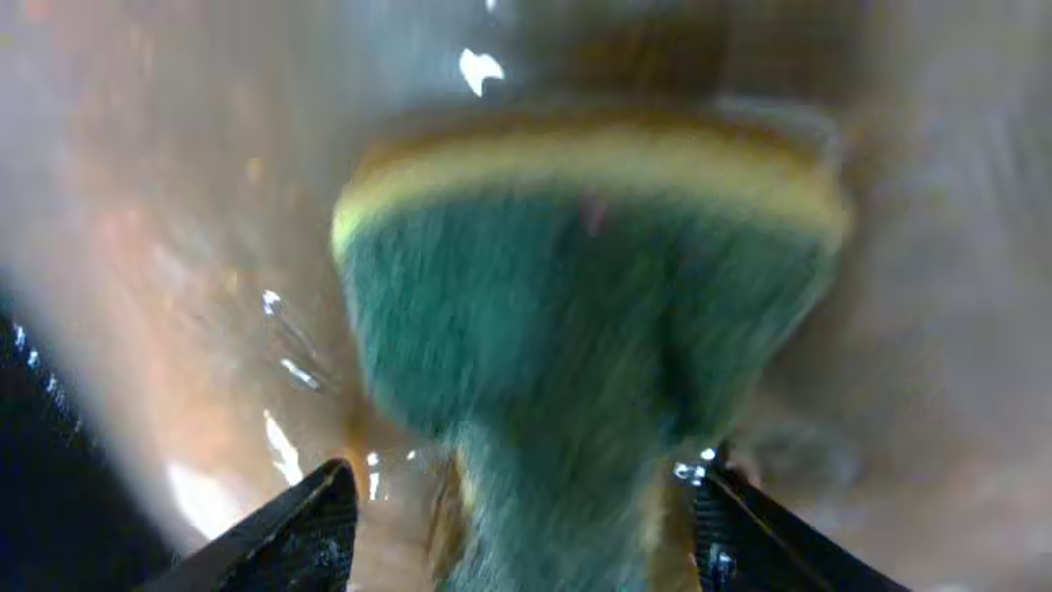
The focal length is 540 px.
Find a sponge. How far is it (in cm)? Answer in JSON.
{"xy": [576, 280], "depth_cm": 7.4}
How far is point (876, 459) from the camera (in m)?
0.088
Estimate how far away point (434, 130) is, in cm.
7.6
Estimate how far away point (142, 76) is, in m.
0.076
